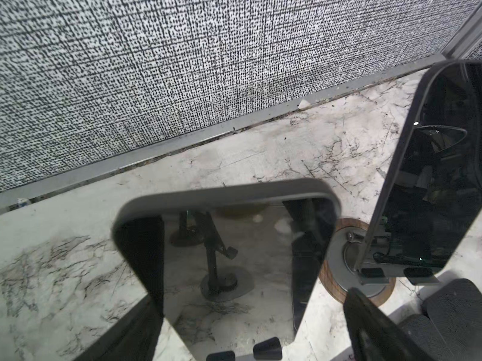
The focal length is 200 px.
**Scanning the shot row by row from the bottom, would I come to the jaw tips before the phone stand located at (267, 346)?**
no

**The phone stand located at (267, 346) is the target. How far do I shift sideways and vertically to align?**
1.1 cm to the right, then 6.9 cm down

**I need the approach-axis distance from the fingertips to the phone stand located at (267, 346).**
1.7 cm

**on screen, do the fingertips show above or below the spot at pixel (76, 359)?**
above

